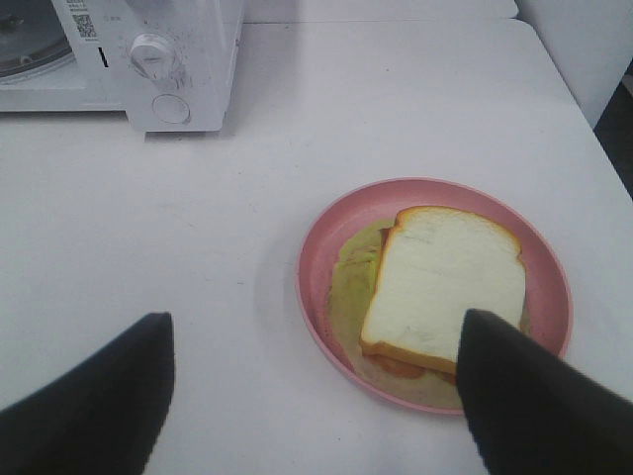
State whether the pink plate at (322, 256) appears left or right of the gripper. Right.
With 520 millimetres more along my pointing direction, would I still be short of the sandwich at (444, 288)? No.
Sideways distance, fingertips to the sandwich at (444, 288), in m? Right 0.097 metres.
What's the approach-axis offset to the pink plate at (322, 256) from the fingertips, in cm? 27.6 centimetres.
